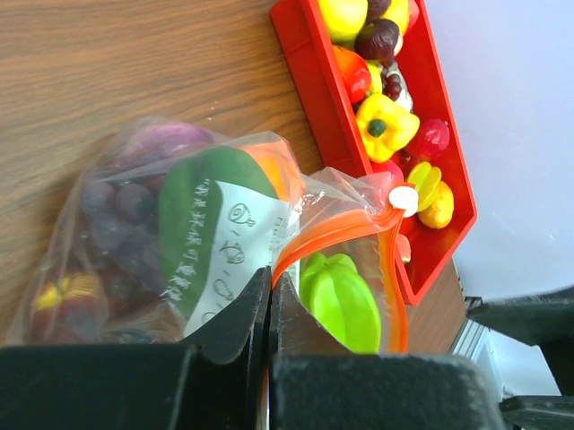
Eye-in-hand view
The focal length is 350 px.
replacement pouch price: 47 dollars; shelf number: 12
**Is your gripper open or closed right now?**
My gripper looks closed, with its fingers together.

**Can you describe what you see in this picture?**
I see a clear plastic bag with an orange zipper edge holding toy produce on a wooden surface, next to a red bin full of more toy fruits and vegetables, with dark gripper parts in the foreground.

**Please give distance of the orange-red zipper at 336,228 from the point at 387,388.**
11.4 cm

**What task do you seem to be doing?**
Handling the zipper of a plastic bag.

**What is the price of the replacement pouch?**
The replacement pouch costs 47 dollars.

